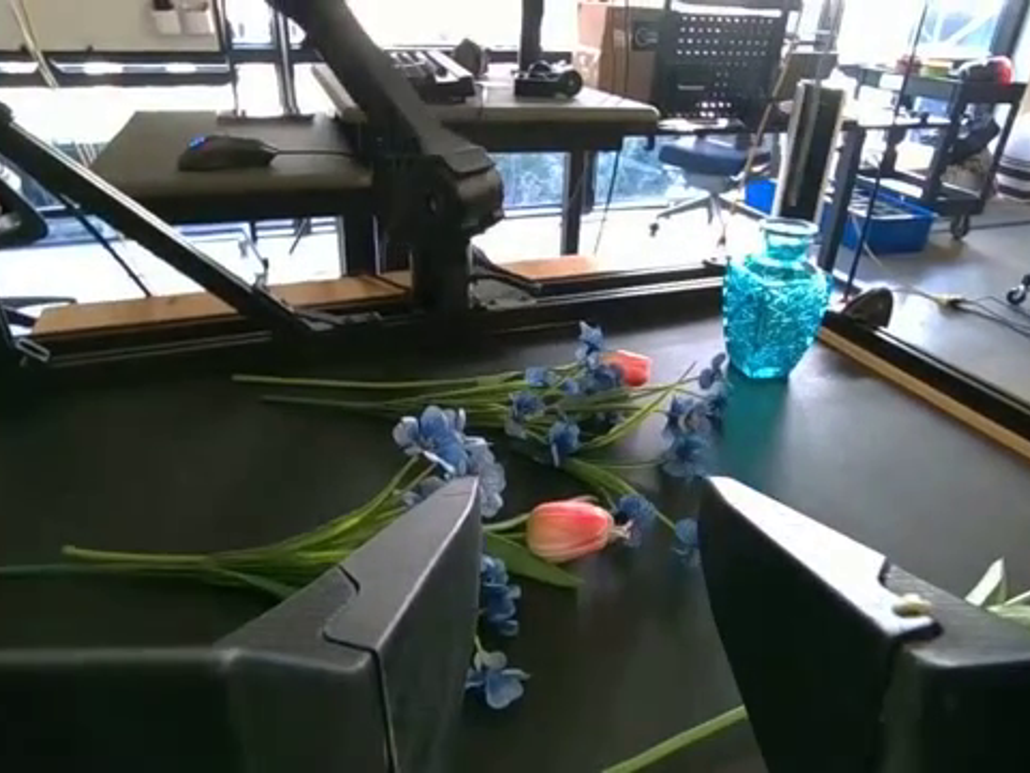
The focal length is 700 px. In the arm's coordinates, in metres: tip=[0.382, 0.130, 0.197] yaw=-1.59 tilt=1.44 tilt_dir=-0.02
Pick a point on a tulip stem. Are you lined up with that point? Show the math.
Tulip stem: pixel (719, 722)
Where the gripper would land, going straight down: below the picture
Gap right in the picture ≈ 0.074 m
Gap up in the picture ≈ 0.117 m
Picture right, in the arm's axes = (cos(yaw), sin(yaw)) = (cos(-1.59), sin(-1.59)) = (-0.019, -1.000)
Picture up, in the arm's axes = (-sin(yaw), cos(yaw)) = (1.000, -0.019)
Move = gap right × picture right + gap up × picture up = 0.074 × (-0.019, -1.000) + 0.117 × (1.000, -0.019) = (0.116, -0.076) m
Goal = tip + move = (0.382, 0.130) + (0.116, -0.076) = (0.498, 0.054) m
Length of the move = √(0.116² + (-0.076)²) = 0.139 m
Lined up (within 0.02 m)? 0.139 ≥ 0.02, so no
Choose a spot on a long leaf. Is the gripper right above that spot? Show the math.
Long leaf: pixel (524, 565)
Where the gripper would land, going straight down: below the picture
Gap right in the picture ≈ -0.015 m
Gap up in the picture ≈ 0.208 m
Picture right, in the arm's axes = (cos(yaw), sin(yaw)) = (cos(-1.59), sin(-1.59)) = (-0.019, -1.000)
Picture up, in the arm's axes = (-sin(yaw), cos(yaw)) = (1.000, -0.019)
Move = gap right × picture right + gap up × picture up = -0.015 × (-0.019, -1.000) + 0.208 × (1.000, -0.019) = (0.208, 0.011) m
Goal = tip + move = (0.382, 0.130) + (0.208, 0.011) = (0.590, 0.141) m
Length of the move = √(0.208² + 0.011²) = 0.208 m
Lined up (within 0.02 m)? 0.208 ≥ 0.02, so no
